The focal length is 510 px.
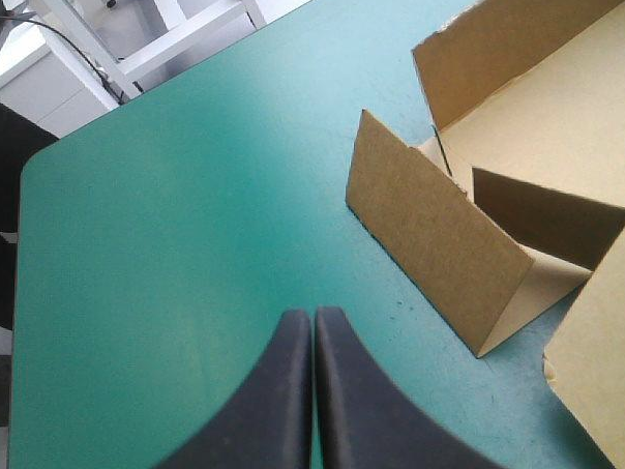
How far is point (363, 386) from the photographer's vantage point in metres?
0.084

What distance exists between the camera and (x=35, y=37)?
4.313 feet

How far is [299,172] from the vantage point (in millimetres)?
510

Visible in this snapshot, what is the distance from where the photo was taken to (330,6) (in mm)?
631

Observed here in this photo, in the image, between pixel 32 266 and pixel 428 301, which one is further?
pixel 32 266

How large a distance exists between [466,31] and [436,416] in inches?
11.48

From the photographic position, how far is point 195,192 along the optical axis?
547 mm

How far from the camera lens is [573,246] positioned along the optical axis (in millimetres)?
336

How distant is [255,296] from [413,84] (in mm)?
266

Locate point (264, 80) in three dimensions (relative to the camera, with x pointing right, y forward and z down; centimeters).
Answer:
(-5.7, 60.4, -18.5)

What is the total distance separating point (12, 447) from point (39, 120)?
3.927ft

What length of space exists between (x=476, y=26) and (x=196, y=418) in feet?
1.263

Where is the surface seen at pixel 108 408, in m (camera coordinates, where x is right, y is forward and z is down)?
(-0.175, 0.448, 0.149)

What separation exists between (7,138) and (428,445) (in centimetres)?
90.4

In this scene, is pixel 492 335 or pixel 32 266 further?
pixel 32 266

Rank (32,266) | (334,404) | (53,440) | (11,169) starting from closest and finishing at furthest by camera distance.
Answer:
(334,404) < (53,440) < (32,266) < (11,169)

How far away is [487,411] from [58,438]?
0.354m

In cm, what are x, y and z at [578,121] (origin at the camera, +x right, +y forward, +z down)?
(22.2, 43.0, -9.4)

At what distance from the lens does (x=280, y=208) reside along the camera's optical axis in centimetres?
49.4

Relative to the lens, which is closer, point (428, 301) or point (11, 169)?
point (428, 301)

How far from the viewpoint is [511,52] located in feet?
1.466

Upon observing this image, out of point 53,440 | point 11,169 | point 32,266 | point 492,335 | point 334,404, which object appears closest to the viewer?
point 334,404

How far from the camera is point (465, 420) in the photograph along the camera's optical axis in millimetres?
349
